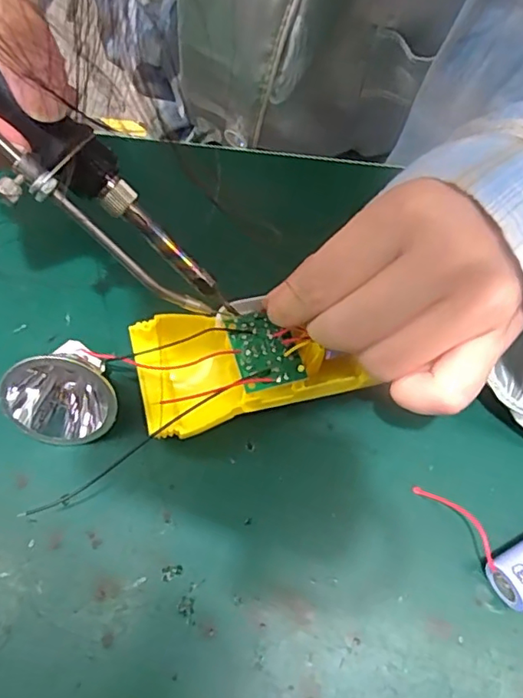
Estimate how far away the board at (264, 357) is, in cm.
22.0
